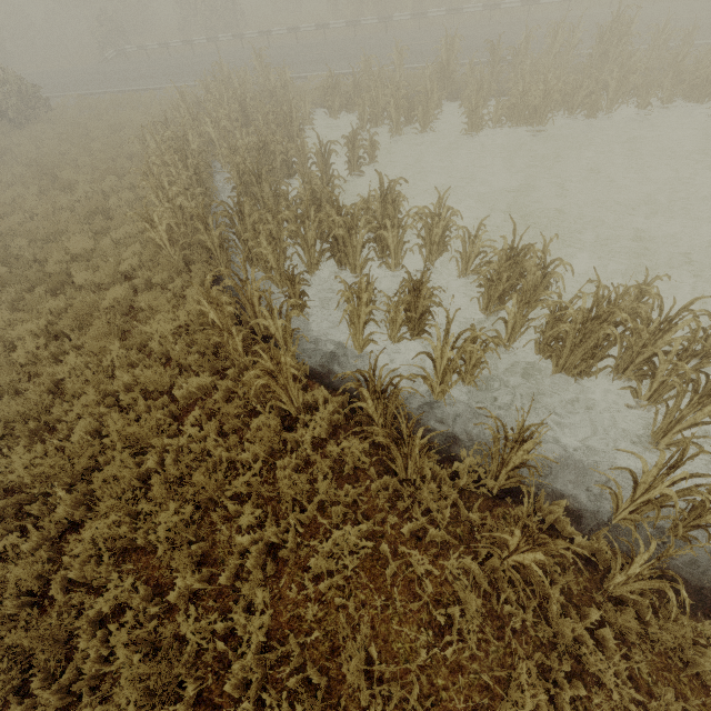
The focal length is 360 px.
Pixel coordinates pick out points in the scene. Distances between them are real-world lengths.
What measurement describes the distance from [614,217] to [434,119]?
24.7ft

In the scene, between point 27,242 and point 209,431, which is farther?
point 27,242

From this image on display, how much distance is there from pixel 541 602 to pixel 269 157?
1192 centimetres

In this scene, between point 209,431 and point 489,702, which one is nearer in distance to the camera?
point 489,702

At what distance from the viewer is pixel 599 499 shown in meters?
4.67

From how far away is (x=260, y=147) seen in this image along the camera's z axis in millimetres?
10406

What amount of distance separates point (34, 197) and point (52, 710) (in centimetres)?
1402

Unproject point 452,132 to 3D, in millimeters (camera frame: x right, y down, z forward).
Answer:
(3736, -8561, 13664)

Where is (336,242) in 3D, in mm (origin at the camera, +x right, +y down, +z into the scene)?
(-431, -2502, 7887)

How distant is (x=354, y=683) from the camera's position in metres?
3.57

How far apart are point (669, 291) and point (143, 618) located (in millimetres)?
10510

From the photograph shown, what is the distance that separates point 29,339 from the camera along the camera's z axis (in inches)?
277

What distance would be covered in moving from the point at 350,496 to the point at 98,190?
1310cm

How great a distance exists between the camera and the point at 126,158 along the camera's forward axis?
14.1 m

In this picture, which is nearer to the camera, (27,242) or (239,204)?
(239,204)

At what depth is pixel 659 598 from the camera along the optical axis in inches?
153

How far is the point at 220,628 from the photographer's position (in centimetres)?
402

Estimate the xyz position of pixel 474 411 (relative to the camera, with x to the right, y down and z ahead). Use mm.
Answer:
(1919, 901, 5711)

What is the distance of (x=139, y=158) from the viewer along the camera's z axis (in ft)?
42.8

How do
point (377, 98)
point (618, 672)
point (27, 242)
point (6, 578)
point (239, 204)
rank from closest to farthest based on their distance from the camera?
point (618, 672) → point (6, 578) → point (239, 204) → point (27, 242) → point (377, 98)

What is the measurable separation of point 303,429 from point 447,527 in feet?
7.68

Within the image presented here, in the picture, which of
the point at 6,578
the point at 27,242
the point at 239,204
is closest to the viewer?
the point at 6,578

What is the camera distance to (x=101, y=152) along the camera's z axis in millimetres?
13984
